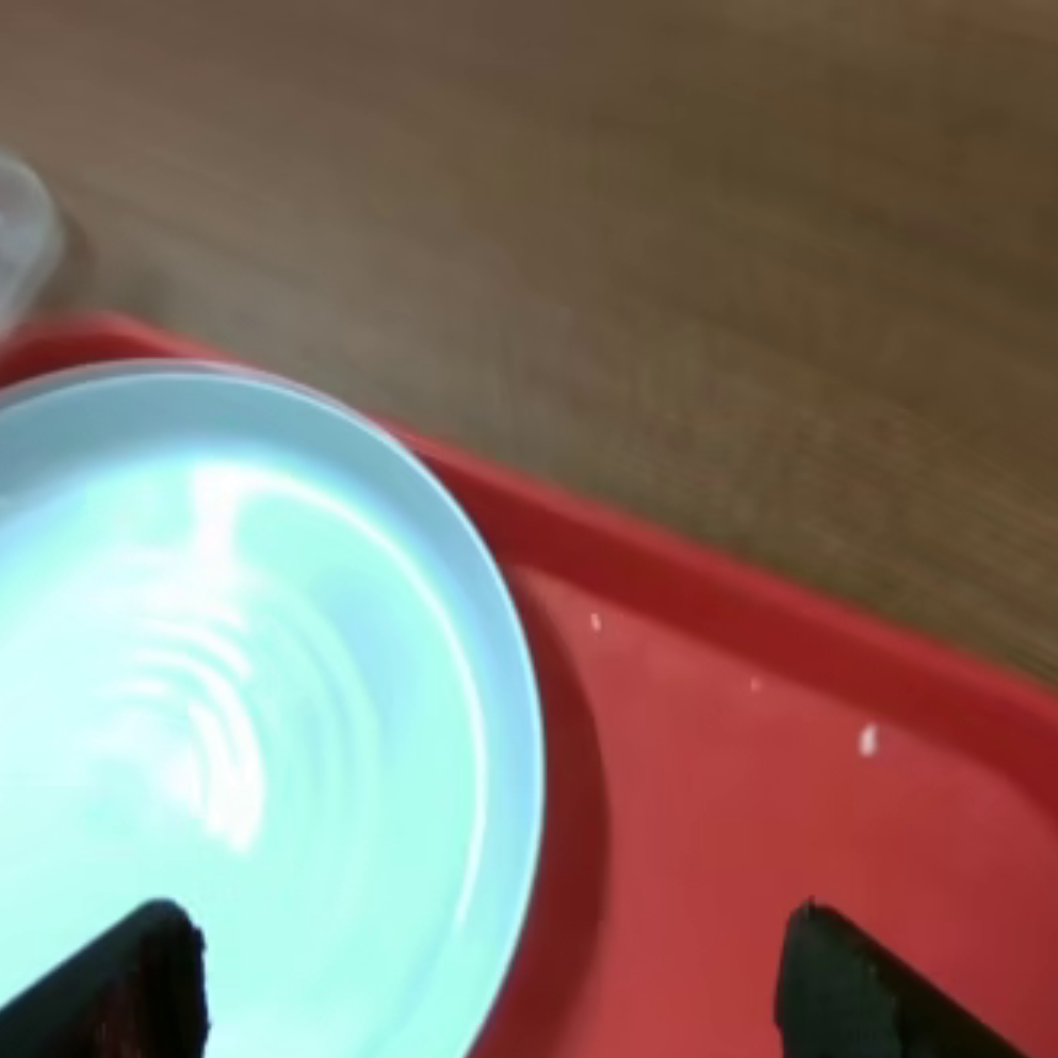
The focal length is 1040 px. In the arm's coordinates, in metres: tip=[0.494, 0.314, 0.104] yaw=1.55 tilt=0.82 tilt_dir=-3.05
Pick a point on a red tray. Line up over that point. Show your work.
Red tray: pixel (797, 755)
Where the gripper would land: (557, 974)
Offset right in the image ≈ 0.048 m
Offset up in the image ≈ 0.040 m
Image right, in the arm's axes = (cos(yaw), sin(yaw)) = (cos(1.55), sin(1.55)) = (0.021, 1.000)
Image up, in the arm's axes = (-sin(yaw), cos(yaw)) = (-1.000, 0.021)
Move = offset right * image right + offset up * image up = 0.048 * (0.021, 1.000) + 0.040 * (-1.000, 0.021) = (-0.039, 0.049) m
Target = tip + move = (0.494, 0.314) + (-0.039, 0.049) = (0.455, 0.363) m
Distance to move = sqrt((-0.039)^2 + 0.049^2) = 0.063 m
Lined up already (within 0.02 m)? 0.063 >= 0.02, so no
